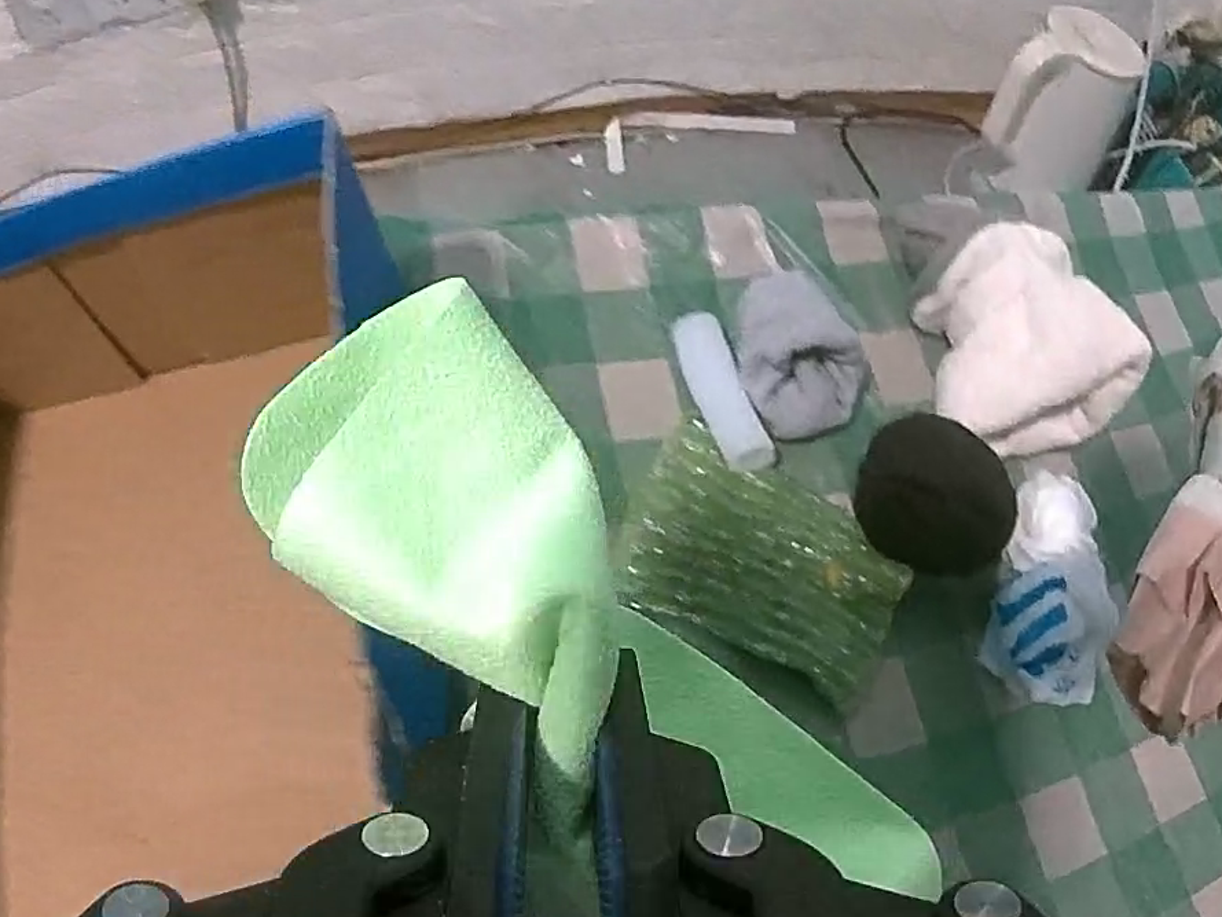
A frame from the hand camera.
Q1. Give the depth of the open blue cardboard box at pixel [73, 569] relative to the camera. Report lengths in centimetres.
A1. 30.4 cm

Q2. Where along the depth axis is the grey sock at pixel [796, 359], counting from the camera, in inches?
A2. 12.4 in

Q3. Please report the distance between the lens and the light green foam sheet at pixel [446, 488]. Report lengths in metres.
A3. 0.103 m

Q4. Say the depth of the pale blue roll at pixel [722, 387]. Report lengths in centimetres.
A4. 31.8 cm

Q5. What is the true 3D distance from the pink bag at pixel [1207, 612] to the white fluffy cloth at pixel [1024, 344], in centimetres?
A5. 19.2 cm

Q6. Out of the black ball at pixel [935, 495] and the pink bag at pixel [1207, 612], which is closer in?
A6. the pink bag

